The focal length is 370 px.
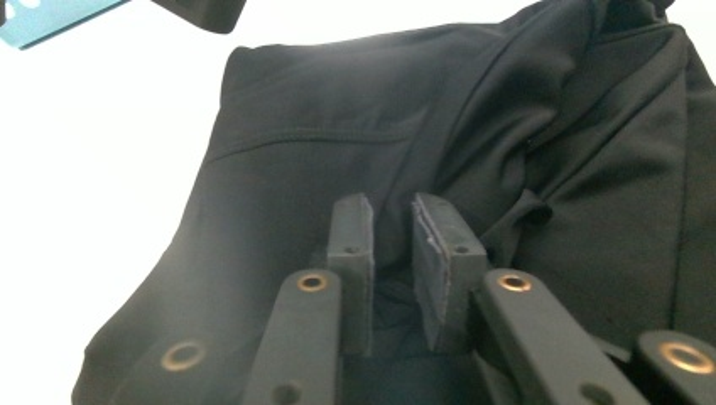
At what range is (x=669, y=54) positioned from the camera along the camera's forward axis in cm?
14.8

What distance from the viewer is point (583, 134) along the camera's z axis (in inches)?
5.75

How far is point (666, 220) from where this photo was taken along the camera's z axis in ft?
0.377

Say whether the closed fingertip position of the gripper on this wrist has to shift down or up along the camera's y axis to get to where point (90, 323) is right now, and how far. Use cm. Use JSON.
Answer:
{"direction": "down", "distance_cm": 4.0}

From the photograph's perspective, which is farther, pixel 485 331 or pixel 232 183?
pixel 232 183

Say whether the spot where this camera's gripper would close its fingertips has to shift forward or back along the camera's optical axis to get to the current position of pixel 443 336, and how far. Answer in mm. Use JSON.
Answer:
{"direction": "back", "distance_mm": 32}

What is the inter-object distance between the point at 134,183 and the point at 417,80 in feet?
0.459

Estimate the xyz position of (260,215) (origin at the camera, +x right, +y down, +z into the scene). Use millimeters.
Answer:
(-37, 5, 141)

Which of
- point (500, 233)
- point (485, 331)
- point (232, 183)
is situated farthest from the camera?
point (232, 183)

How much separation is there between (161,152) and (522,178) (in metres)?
0.160

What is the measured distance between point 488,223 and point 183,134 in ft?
0.477

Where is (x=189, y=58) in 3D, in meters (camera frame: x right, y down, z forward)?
(-0.094, -0.081, 0.206)

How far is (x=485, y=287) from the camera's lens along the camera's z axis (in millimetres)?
72

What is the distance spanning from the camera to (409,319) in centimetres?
10.4

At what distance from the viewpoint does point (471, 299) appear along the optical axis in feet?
0.250

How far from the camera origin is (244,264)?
12.9 cm

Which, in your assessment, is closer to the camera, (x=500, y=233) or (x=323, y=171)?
(x=500, y=233)

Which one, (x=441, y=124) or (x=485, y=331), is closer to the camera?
(x=485, y=331)

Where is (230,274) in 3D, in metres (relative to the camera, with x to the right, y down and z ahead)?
(-0.044, 0.025, 0.127)

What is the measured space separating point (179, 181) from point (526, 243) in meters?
0.145

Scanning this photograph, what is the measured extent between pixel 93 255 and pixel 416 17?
0.634 feet

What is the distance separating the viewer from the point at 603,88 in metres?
0.147

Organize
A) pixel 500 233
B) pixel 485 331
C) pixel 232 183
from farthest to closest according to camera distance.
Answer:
1. pixel 232 183
2. pixel 500 233
3. pixel 485 331

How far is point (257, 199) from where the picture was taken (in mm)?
144

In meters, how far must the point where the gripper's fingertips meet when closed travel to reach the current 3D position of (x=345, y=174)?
0.043

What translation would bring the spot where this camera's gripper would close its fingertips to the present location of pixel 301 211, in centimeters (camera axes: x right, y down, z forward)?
(-3.0, -0.3, 2.8)

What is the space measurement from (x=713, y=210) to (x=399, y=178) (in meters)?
0.099
